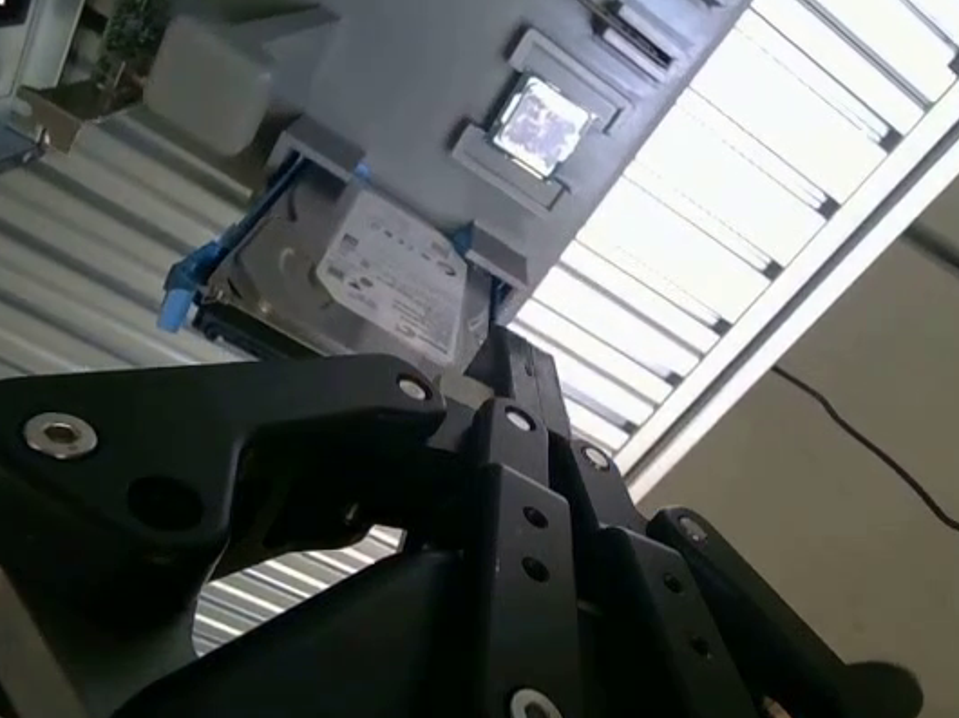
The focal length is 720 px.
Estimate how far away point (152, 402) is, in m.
0.081
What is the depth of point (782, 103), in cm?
32.9
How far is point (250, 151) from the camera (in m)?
0.337
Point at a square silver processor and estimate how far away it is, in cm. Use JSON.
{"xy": [540, 127], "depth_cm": 31.6}
